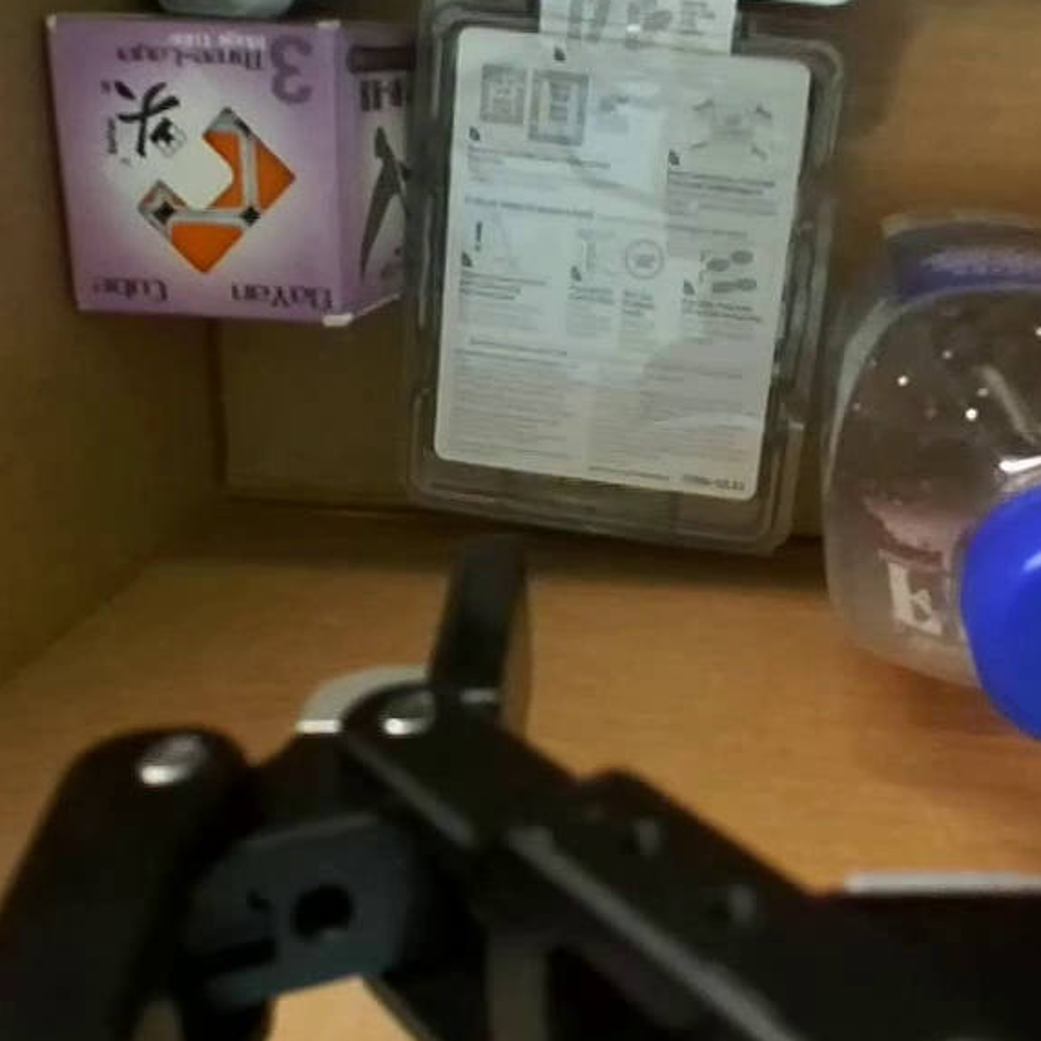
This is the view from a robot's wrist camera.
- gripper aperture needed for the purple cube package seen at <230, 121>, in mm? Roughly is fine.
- 71 mm
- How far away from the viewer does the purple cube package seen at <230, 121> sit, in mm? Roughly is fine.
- 270 mm
